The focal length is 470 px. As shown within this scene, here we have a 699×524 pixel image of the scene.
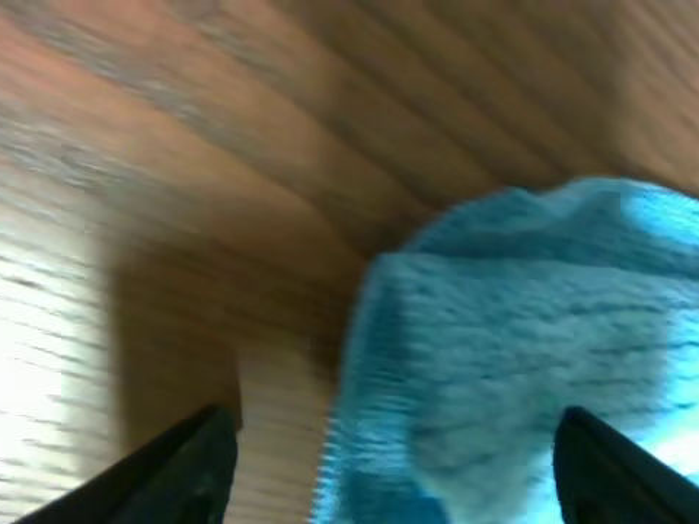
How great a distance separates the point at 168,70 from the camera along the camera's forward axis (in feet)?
0.28

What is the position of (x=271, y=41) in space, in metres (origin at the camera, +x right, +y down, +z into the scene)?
(-0.014, -0.041, 0.090)

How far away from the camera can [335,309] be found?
0.10 m

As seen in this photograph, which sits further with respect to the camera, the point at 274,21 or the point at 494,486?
the point at 494,486

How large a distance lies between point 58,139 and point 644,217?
134 mm

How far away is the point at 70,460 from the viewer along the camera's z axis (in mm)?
95

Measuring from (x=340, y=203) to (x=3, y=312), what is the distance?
0.207ft

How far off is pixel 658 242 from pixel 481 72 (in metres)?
0.07

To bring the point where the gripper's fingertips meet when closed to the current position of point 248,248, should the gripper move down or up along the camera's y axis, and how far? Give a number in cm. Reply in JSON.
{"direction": "up", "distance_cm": 3.7}

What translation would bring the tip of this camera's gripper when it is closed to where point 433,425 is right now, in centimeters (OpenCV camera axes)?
(1.3, 0.5, 1.6)

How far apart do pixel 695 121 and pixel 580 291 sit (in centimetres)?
6.0

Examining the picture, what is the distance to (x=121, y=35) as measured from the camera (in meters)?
0.08

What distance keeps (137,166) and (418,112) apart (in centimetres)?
5.6

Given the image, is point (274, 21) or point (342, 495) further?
point (342, 495)

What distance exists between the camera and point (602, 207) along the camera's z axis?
4.59 inches

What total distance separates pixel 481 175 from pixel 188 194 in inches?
2.49

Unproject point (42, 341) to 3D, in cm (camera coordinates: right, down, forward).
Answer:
(-5.5, 1.4, 8.9)

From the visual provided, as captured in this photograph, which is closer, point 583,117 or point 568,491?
point 568,491

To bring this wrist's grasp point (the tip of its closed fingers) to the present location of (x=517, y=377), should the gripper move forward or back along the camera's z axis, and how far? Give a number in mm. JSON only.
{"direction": "forward", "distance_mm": 21}

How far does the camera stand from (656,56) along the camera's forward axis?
11.5 cm

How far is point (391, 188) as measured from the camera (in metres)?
0.10

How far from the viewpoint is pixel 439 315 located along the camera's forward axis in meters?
0.11

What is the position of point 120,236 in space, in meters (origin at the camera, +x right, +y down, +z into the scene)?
(-0.041, -0.005, 0.090)

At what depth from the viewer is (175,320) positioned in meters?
0.10

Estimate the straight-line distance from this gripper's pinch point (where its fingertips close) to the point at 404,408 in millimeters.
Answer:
15
